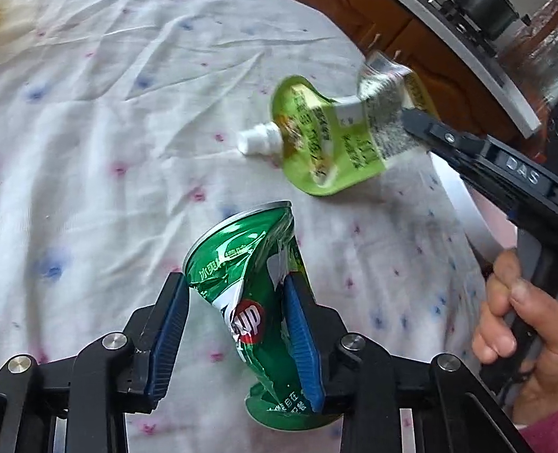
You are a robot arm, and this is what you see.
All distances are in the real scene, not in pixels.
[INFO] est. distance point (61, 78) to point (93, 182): 8.4cm
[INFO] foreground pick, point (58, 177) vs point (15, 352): point (15, 352)
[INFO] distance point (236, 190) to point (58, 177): 10.3cm
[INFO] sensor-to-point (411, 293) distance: 23.7cm
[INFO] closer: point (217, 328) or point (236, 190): point (217, 328)
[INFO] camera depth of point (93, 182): 14.6cm
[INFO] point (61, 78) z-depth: 15.9cm
